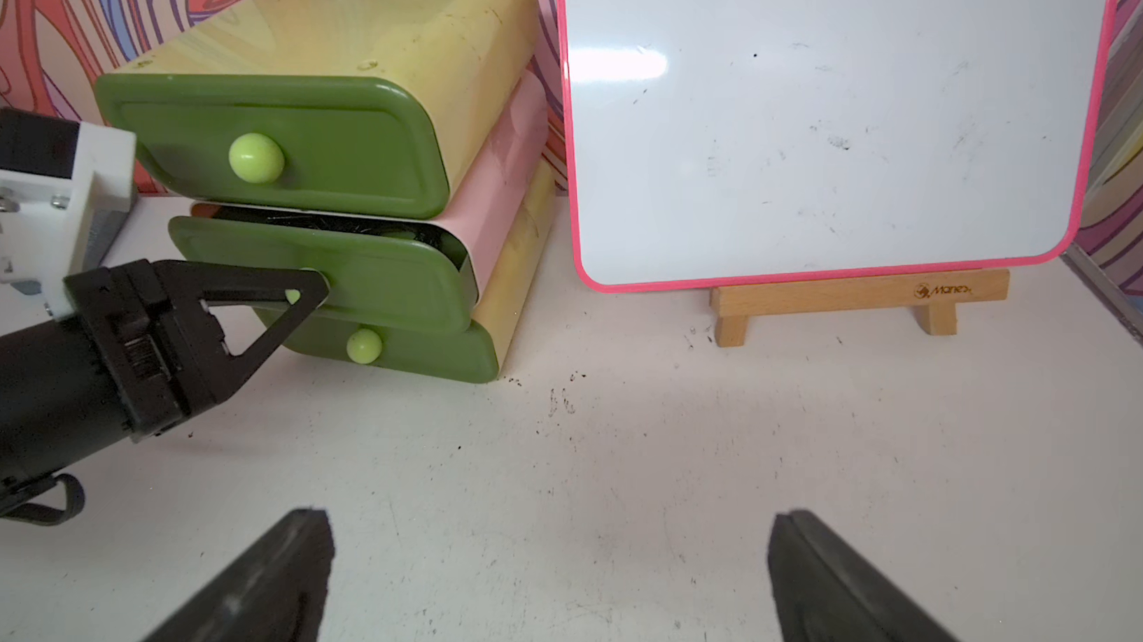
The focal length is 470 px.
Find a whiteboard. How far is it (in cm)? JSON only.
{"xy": [840, 24], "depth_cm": 30.5}
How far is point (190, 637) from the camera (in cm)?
6.4
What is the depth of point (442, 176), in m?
0.236
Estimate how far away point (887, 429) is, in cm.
31.4
